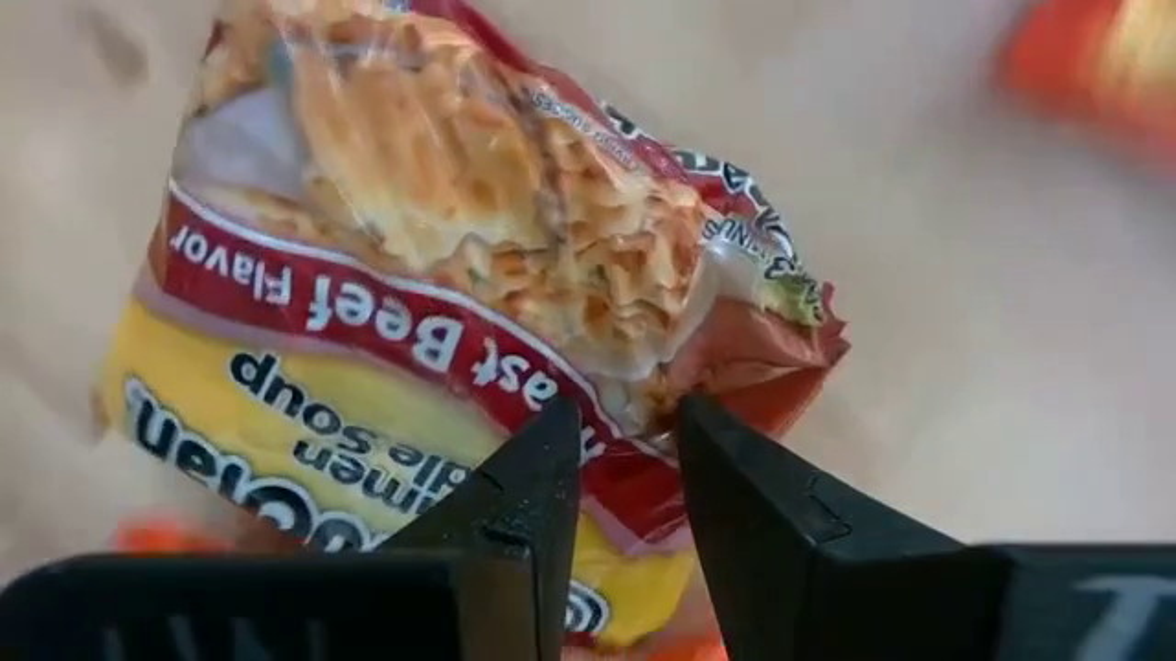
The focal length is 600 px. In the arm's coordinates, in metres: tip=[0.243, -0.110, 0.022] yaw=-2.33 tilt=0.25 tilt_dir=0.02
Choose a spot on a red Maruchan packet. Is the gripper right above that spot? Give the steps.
Red Maruchan packet: at (1088, 57)
Spot straight below the gripper: (643, 433)
Gap right in the image ≈ 0.072 m
Gap up in the image ≈ 0.065 m
Image right, in the arm's axes = (cos(yaw), sin(yaw)) = (cos(-2.33), sin(-2.33)) = (-0.688, -0.725)
Image up, in the arm's axes = (-sin(yaw), cos(yaw)) = (0.725, -0.688)
Move = gap right * image right + gap up * image up = 0.072 * (-0.688, -0.725) + 0.065 * (0.725, -0.688) = (-0.002, -0.097) m
Goal = tip + move = (0.243, -0.110) + (-0.002, -0.097) = (0.241, -0.207) m
Distance to move = sqrt((-0.002)^2 + (-0.097)^2) = 0.097 m
Lined up (within 0.02 m)? 0.097 >= 0.02, so no
